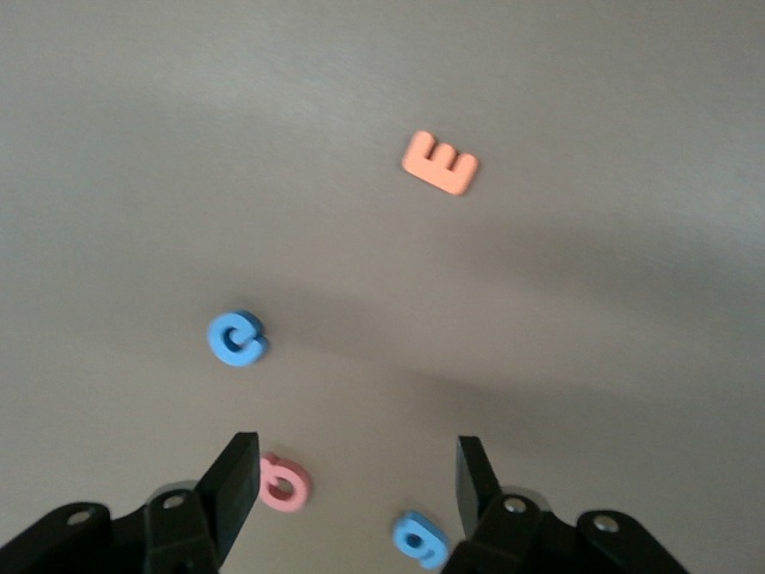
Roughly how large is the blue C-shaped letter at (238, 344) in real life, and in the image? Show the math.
Physical size ≈ 3.2 cm
Edges: (227, 313), (246, 364)
Size in pixels = √((246 − 227)² + (364 − 313)²) = 54 px
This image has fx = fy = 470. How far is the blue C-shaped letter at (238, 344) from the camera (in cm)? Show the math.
Distance from the camera = focal length × physical size / size in pixels = 470 × 3.2 / 54 = 27.9 cm
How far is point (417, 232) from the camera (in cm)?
23.9
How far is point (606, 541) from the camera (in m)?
0.097
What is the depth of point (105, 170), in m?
0.264
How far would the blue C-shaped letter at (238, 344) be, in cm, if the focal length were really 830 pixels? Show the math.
Distance from the camera = focal length × physical size / size in pixels = 830 × 3.2 / 54 = 49.2 cm
